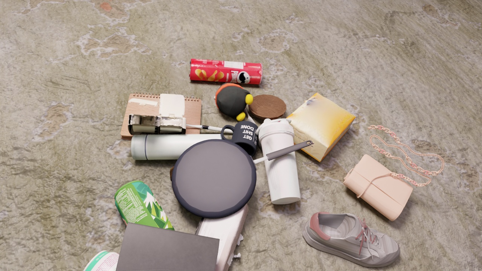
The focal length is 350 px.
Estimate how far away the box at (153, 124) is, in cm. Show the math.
Opposite edges: (128, 118), (185, 118)
Actual size parallel to the image plane: about 14.2 cm
Apparent size = 185 - 128 = 57 px
Distance from the camera = focal length * actual size / apparent size = 350 * 14.2 / 57 = 87.2 cm
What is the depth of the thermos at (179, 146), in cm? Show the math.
Opposite edges: (131, 139), (220, 138)
Actual size parallel to the image plane: about 23.0 cm
Apparent size = sqrt((220 - 131)^2 + (139 - 138)^2) = 89 px
Distance from the camera = focal length * actual size / apparent size = 350 * 23.0 / 89 = 90.4 cm
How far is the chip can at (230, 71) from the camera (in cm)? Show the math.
Opposite edges: (190, 69), (262, 74)
Actual size parallel to the image plane: about 23.2 cm
Apparent size = sqrt((262 - 190)^2 + (74 - 69)^2) = 72 px
Distance from the camera = focal length * actual size / apparent size = 350 * 23.2 / 72 = 112.8 cm
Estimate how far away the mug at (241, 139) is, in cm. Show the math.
Opposite edges: (221, 136), (257, 136)
Actual size parallel to the image plane: about 9.9 cm
Apparent size = 257 - 221 = 36 px
Distance from the camera = focal length * actual size / apparent size = 350 * 9.9 / 36 = 96.2 cm
